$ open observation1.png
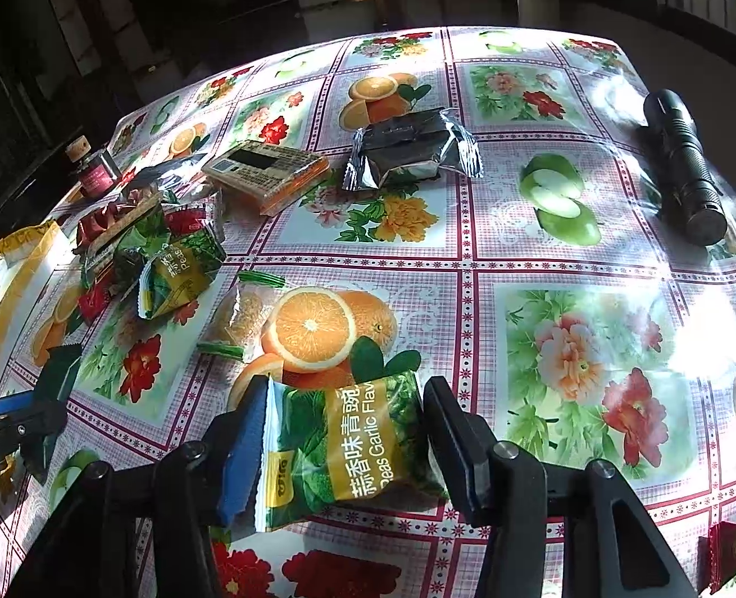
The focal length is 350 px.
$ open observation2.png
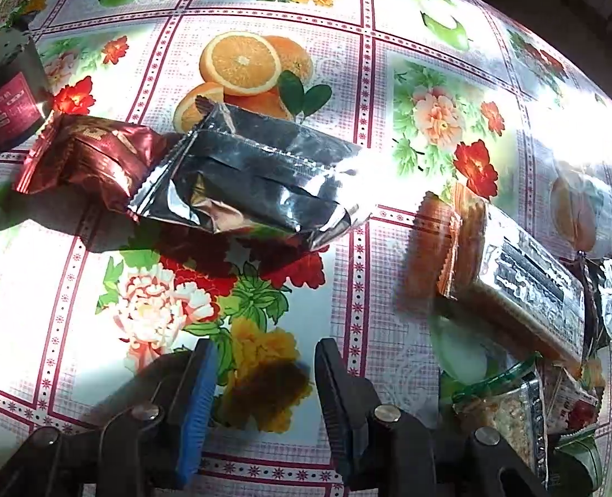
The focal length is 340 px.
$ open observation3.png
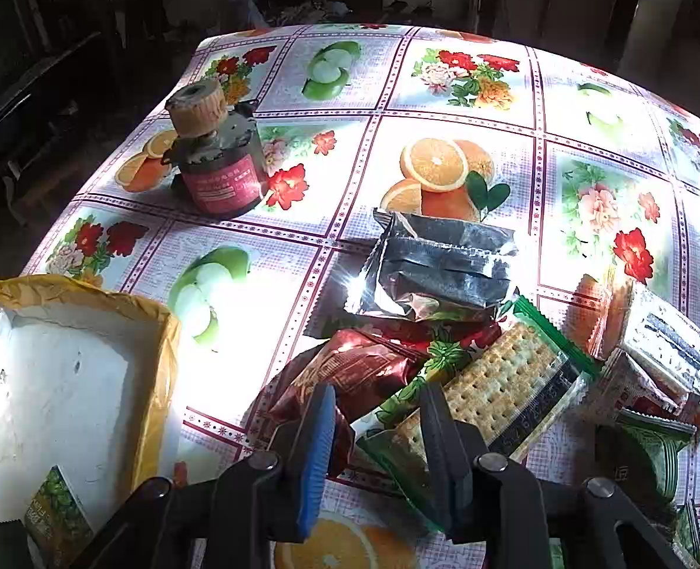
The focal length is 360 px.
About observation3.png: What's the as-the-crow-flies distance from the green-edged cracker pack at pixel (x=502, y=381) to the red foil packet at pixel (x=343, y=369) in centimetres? 7 cm
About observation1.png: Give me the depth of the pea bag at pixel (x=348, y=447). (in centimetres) 10 cm
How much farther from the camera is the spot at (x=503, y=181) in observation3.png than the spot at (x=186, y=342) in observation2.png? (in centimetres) 10 cm
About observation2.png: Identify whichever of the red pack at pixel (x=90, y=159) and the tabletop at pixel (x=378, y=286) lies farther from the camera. The tabletop
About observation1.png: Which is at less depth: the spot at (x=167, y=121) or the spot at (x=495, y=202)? The spot at (x=495, y=202)
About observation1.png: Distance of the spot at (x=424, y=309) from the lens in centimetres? 16 cm
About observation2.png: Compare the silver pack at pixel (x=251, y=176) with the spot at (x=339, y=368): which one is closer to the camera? The spot at (x=339, y=368)
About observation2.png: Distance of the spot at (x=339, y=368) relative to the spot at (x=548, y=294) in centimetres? 13 cm
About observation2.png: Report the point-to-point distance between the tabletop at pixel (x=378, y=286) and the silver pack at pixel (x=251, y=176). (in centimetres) 7 cm
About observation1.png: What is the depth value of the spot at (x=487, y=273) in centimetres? 16 cm
